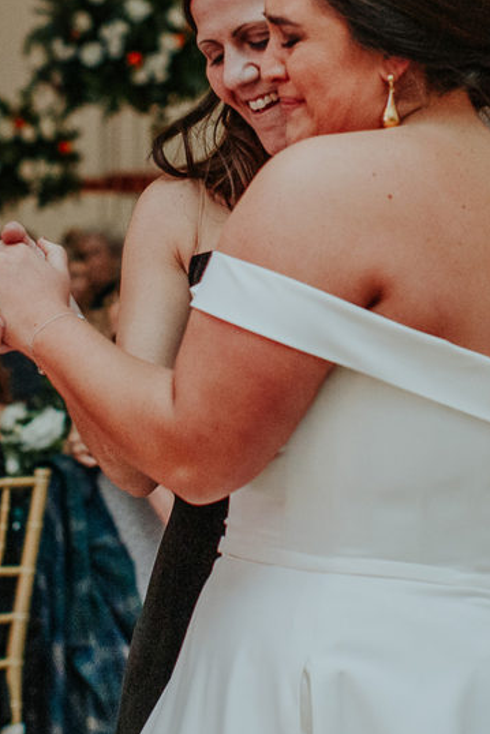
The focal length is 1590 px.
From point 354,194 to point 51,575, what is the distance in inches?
91.9

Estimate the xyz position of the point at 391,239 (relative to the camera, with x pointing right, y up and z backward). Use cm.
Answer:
(13, 11, -138)

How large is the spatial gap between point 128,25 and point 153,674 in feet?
17.7

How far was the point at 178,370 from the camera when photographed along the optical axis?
1.41 m

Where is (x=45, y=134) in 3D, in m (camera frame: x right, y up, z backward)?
(-0.92, 1.08, -7.33)

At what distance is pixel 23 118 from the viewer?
7.28 metres

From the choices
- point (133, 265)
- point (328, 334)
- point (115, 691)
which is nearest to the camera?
point (328, 334)

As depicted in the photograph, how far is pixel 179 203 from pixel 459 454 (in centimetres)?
56

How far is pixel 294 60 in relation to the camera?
4.78ft

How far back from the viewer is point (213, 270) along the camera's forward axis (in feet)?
4.58

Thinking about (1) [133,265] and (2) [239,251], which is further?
(1) [133,265]

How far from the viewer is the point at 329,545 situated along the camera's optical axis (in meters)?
1.48

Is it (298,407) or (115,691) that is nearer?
(298,407)

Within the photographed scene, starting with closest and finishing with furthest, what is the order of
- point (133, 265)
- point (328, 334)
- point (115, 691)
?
point (328, 334)
point (133, 265)
point (115, 691)

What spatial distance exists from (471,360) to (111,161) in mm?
8253

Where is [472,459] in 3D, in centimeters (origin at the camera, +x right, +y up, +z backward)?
(21, -8, -147)

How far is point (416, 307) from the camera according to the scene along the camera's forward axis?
1401mm

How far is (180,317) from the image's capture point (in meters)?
1.79

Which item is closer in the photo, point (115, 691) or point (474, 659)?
point (474, 659)

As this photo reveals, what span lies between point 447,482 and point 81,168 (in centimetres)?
822

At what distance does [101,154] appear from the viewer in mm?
9524

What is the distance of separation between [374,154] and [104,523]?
225 cm

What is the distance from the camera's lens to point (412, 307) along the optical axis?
1400mm
